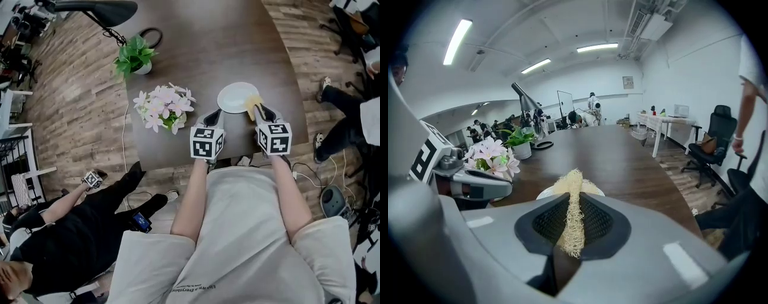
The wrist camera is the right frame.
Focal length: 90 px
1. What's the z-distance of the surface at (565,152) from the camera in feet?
about 1.6 feet
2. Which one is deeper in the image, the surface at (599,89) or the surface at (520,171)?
the surface at (599,89)
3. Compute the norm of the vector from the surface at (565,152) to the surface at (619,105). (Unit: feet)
about 13.2 feet
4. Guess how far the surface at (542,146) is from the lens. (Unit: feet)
about 2.1 feet
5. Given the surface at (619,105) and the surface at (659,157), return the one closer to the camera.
the surface at (659,157)
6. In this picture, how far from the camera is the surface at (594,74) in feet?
about 10.2 feet
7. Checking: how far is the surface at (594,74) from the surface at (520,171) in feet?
about 14.6 feet
